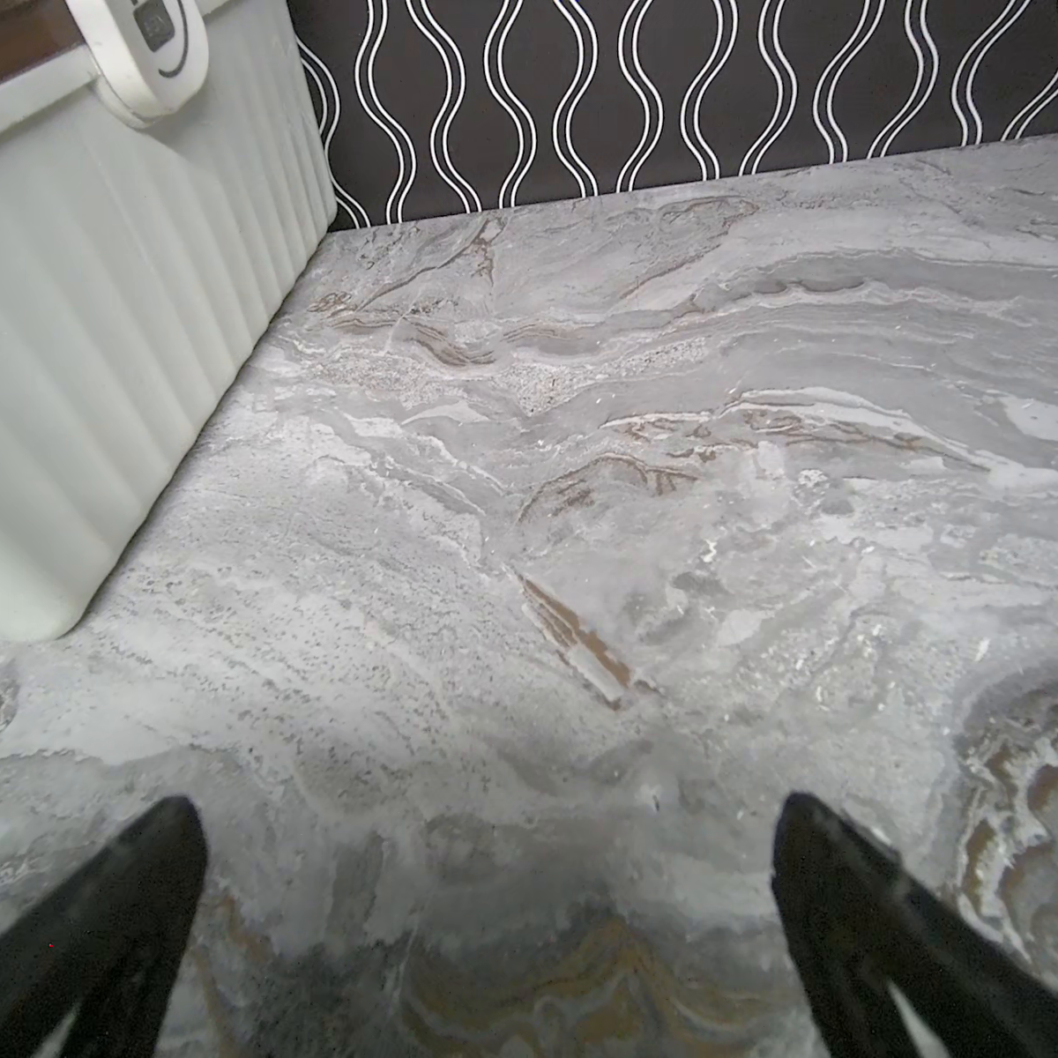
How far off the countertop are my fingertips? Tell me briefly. The tips are 59 millimetres up.
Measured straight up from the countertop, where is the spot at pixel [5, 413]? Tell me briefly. It's 71 millimetres up.
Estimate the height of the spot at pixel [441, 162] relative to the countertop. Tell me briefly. It's 17 millimetres up.
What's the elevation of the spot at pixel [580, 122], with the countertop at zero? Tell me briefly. Its height is 29 millimetres.
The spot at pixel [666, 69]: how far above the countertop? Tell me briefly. It's 51 millimetres up.
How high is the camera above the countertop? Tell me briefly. It's 162 millimetres up.
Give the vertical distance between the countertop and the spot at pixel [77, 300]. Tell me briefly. It's 80 millimetres up.
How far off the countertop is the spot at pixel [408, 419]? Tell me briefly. It's 0 millimetres up.
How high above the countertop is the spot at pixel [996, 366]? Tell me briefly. Its height is 0 millimetres.
